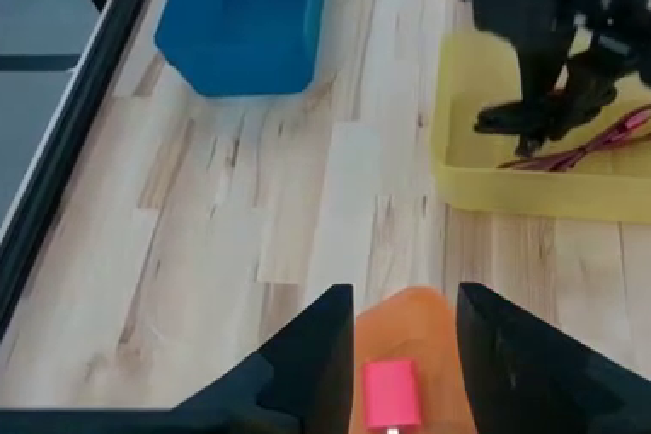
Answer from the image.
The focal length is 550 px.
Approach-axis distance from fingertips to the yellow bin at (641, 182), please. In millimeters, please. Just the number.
230

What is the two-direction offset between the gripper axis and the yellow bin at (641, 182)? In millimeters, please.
right 163, down 43

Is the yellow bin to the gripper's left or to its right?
right

